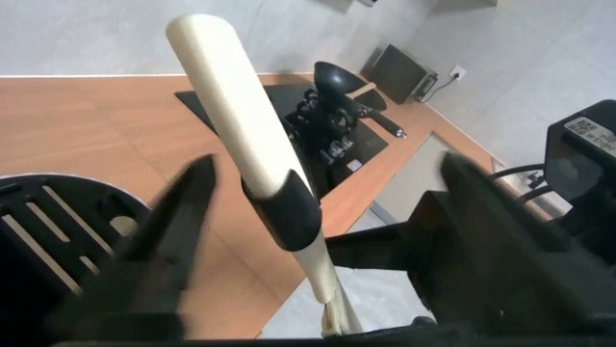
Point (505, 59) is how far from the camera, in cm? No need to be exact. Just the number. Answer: 156
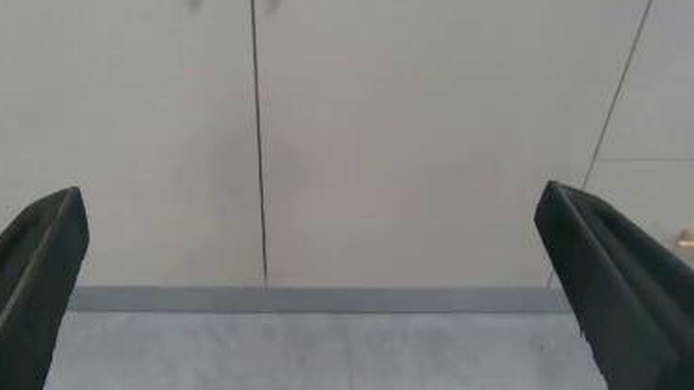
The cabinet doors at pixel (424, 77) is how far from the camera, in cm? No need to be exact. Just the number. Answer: 70
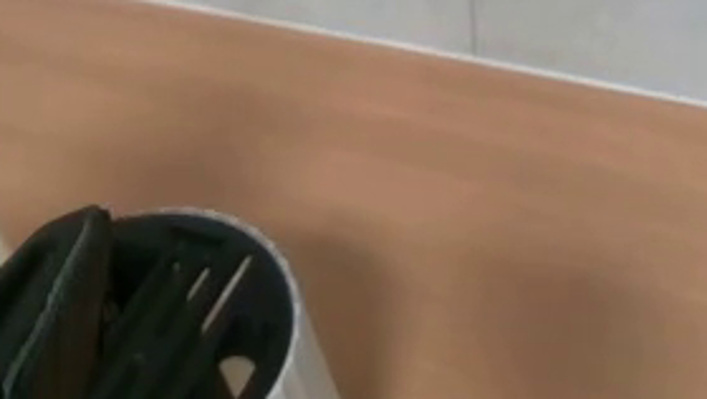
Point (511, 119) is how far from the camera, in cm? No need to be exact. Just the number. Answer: 67
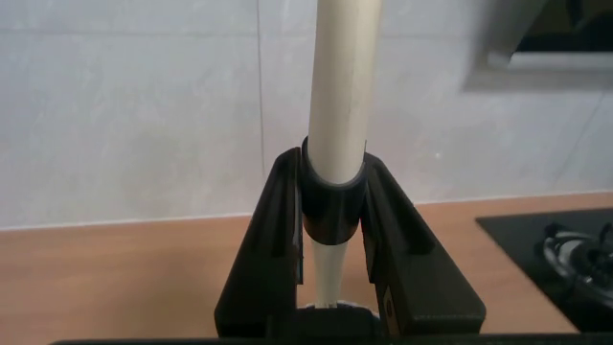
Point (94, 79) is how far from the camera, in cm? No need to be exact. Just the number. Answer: 52
